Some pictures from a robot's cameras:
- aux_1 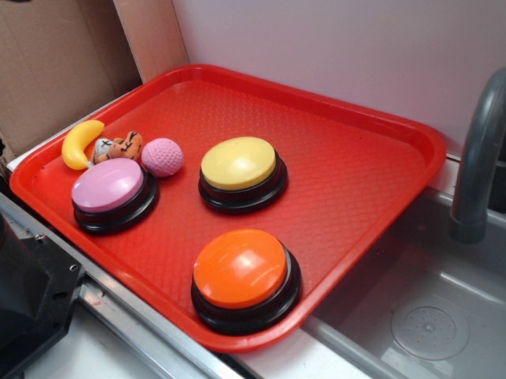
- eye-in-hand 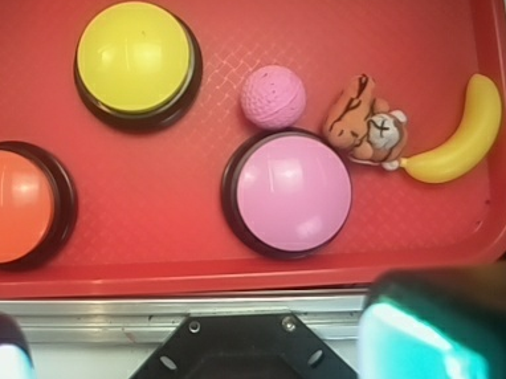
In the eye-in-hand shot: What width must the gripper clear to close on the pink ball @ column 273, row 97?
Roughly 41 mm.
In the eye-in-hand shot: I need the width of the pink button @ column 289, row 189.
I'd estimate 71 mm.
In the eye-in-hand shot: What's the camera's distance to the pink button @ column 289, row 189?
The depth is 267 mm.
